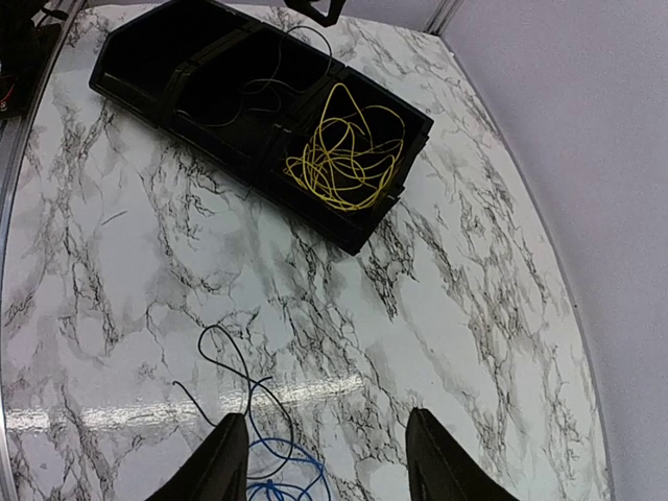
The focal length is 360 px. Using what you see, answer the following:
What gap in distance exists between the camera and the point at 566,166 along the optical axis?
18.70 inches

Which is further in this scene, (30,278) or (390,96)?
(390,96)

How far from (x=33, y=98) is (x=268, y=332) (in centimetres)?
41.6

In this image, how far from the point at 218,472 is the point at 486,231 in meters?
0.456

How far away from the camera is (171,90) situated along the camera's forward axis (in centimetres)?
31.3

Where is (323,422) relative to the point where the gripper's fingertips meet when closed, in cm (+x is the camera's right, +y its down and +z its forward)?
(-0.3, 10.2, 19.8)

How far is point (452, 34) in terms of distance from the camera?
26.23 inches

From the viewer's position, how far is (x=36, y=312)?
0.246m

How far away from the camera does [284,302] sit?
0.328 metres

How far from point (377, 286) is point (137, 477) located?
0.290 meters

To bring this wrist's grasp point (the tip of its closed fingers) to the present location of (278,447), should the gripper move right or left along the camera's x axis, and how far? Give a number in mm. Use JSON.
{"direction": "left", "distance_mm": 41}

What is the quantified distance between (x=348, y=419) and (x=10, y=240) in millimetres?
369

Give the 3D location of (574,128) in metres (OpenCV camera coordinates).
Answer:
(0.389, -0.186, 0.449)

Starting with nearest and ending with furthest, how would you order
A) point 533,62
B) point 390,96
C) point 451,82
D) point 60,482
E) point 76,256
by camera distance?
point 60,482
point 76,256
point 390,96
point 533,62
point 451,82

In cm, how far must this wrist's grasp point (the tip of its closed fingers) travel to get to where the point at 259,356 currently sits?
21.9

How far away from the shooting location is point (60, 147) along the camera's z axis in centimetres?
31.4

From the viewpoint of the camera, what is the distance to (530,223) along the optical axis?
49.0 cm

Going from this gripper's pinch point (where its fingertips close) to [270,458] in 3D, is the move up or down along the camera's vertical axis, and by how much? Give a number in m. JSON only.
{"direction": "down", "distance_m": 0.126}

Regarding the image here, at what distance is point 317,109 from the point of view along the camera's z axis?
34.0 cm

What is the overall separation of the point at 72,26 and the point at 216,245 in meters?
0.454

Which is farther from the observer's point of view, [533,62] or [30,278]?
[533,62]

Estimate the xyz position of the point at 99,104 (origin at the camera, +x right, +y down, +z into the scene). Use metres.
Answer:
(-0.271, -0.171, 0.350)

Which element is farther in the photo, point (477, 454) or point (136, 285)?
point (477, 454)

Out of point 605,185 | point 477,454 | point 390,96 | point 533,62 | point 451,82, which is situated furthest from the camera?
point 451,82

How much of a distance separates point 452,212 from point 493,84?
346 millimetres

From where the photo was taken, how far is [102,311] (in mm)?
270

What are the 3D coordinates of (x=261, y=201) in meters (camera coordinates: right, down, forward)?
(-0.066, -0.047, 0.363)
